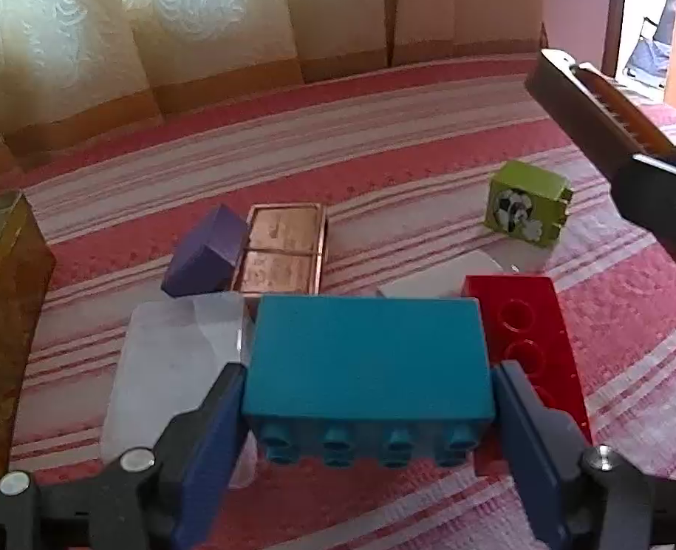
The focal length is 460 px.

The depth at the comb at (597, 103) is 11 cm.
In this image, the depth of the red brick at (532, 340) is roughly 13 cm.
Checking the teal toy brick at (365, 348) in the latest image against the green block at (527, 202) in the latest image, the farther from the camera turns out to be the green block.
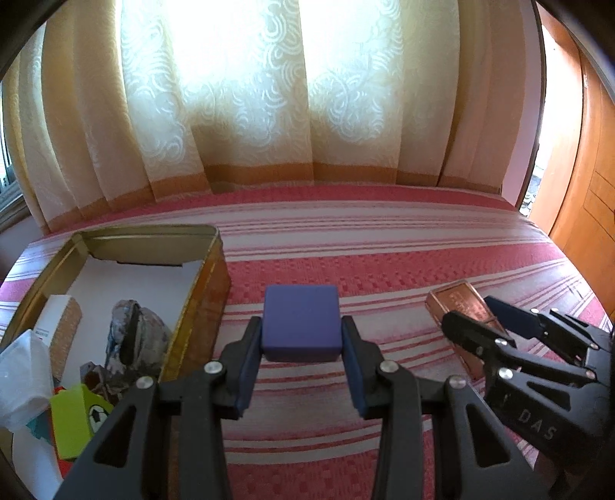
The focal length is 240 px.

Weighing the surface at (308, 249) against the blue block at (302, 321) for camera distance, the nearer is the blue block at (302, 321).
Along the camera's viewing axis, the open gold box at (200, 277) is 13 cm out.
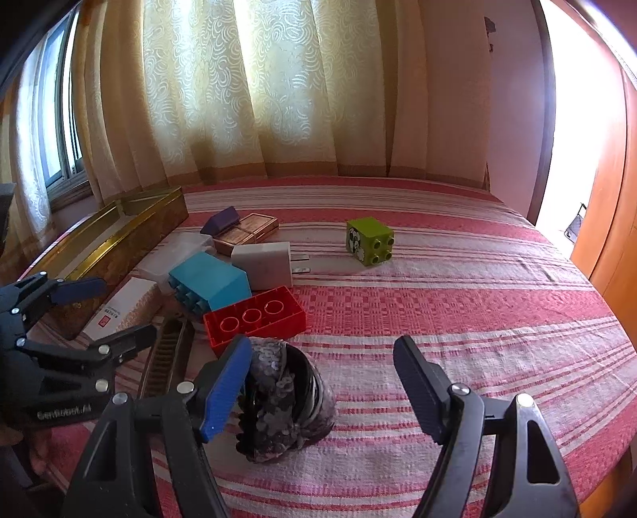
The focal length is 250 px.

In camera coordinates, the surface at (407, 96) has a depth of 36 cm.
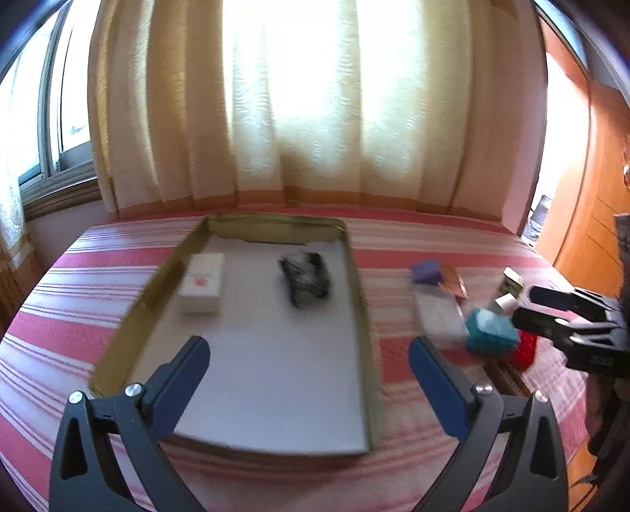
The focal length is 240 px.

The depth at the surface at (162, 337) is 19 cm.
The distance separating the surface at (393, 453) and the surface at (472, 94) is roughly 65 cm.
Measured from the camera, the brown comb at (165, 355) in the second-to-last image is 14 cm away.
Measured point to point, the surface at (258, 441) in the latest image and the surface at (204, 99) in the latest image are 47 cm apart.
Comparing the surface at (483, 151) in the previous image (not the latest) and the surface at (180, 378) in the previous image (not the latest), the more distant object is the surface at (483, 151) in the previous image (not the latest).
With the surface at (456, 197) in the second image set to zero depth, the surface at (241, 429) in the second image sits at -26 cm.
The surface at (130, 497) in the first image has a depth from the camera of 7 cm.
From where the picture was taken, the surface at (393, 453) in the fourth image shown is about 13 cm away.
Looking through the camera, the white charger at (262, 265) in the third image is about 20 cm away.
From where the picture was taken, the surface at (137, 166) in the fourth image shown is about 35 cm away.
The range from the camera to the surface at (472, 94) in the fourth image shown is 34 cm.
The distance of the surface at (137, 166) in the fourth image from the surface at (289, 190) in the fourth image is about 32 cm.
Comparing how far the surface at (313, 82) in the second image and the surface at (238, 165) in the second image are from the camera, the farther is the surface at (238, 165) in the second image.
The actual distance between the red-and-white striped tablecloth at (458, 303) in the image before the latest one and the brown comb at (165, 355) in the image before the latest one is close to 25 cm.
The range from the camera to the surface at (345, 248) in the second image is 24 cm.
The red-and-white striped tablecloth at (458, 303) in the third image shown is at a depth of 21 cm.
